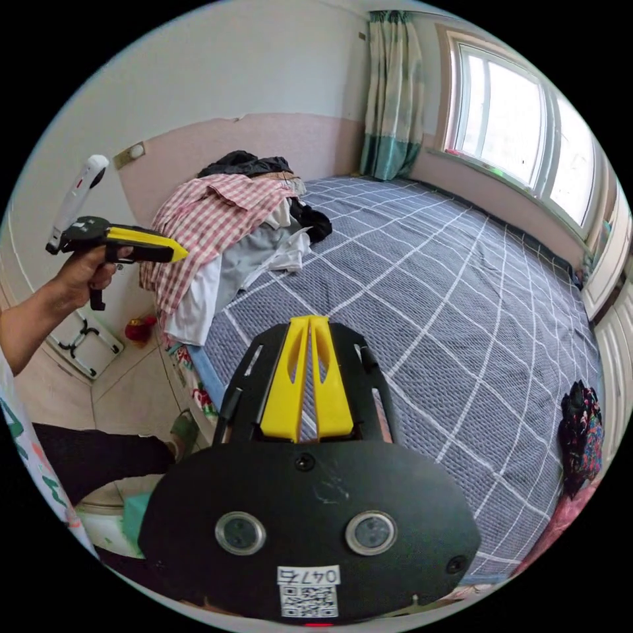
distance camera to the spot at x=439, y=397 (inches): 11
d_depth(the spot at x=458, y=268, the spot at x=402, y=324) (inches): 5
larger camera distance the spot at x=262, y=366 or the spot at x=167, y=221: spot at x=167, y=221
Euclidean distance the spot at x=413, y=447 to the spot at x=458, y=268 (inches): 23
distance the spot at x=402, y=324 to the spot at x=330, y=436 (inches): 14
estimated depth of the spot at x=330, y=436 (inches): 2
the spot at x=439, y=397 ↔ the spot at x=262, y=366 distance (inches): 14
